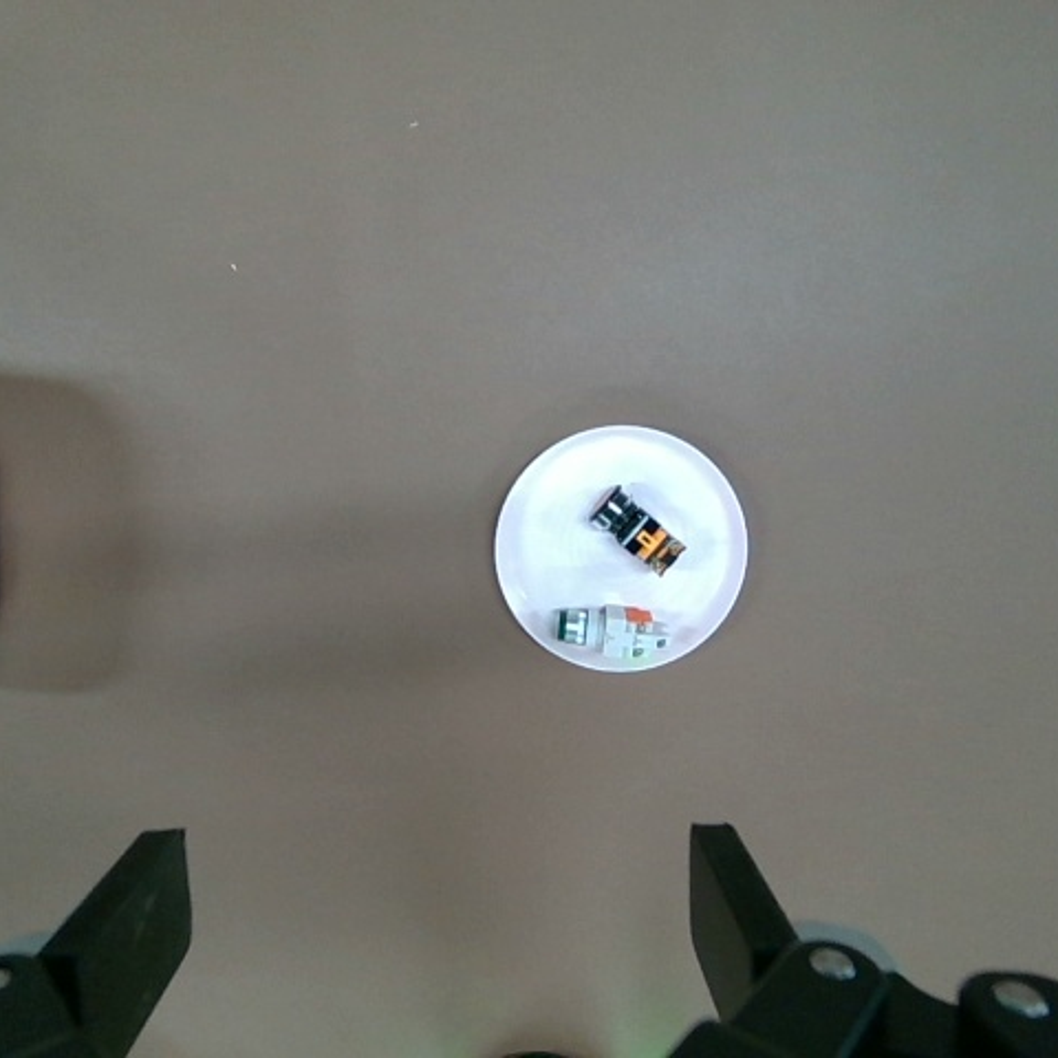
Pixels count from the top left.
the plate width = 18.5 cm.
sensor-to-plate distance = 64.7 cm.
